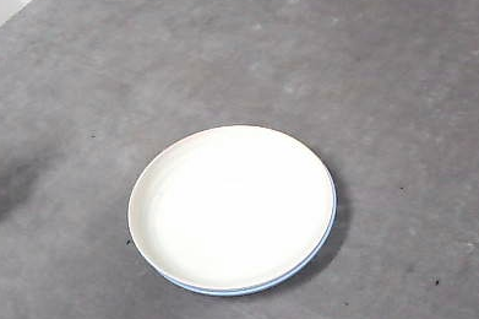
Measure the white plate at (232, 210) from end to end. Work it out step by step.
Actual size ≈ 19.2 cm
Edge pixels: (165, 276), (298, 143)
Size in pixels = √((298 - 165)² + (276 - 143)²) = 188 px
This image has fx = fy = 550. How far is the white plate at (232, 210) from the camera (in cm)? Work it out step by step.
Distance from the camera = focal length · actual size / size in pixels = 550 · 19.2 / 188 = 56.2 cm
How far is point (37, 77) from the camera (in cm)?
77.6
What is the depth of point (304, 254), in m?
0.501
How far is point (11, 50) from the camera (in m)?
0.829
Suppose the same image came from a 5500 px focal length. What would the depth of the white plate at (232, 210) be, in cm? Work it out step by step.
Distance from the camera = focal length · actual size / size in pixels = 5500 · 19.2 / 188 = 561.7 cm
